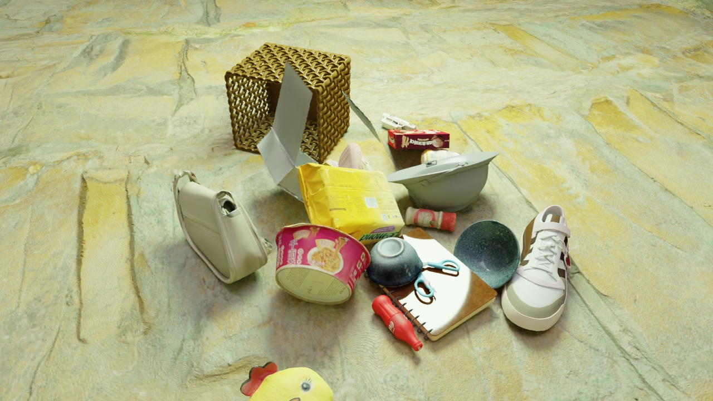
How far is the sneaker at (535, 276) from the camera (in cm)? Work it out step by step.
Edges: (561, 207), (518, 326)
Actual size across the view ≈ 24.0 cm
Apparent size = √((561 − 518)² + (326 − 207)²) = 127 px
Focal length ≈ 510 px
Depth = focal length × actual size / apparent size = 510 × 24.0 / 127 = 96.4 cm
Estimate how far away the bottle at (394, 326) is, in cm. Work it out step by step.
Edges: (375, 298), (420, 349)
Actual size across the view ≈ 11.8 cm
Apparent size = √((420 − 375)² + (349 − 298)²) = 68 px
Depth = focal length × actual size / apparent size = 510 × 11.8 / 68 = 88.5 cm
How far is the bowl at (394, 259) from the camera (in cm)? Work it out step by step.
Edges: (367, 266), (423, 266)
Actual size across the view ≈ 10.4 cm
Apparent size = 423 − 367 = 56 px
Depth = focal length × actual size / apparent size = 510 × 10.4 / 56 = 94.7 cm
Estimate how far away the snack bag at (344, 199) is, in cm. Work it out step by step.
Edges: (302, 200), (400, 213)
Actual size across the view ≈ 19.6 cm
Apparent size = √((400 − 302)² + (213 − 200)²) = 99 px
Depth = focal length × actual size / apparent size = 510 × 19.6 / 99 = 101.0 cm
